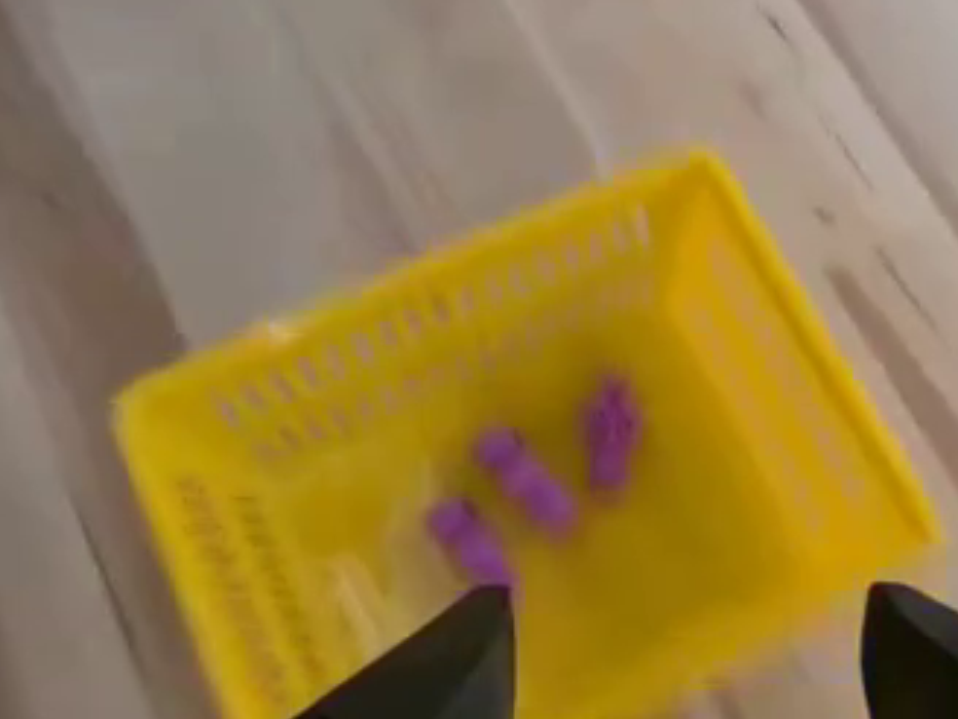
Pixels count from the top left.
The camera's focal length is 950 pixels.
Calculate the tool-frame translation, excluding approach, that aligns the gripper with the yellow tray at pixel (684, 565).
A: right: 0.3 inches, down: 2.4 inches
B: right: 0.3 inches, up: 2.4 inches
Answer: A: right: 0.3 inches, down: 2.4 inches
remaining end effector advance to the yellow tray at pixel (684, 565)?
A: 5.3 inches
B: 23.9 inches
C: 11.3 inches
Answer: A: 5.3 inches
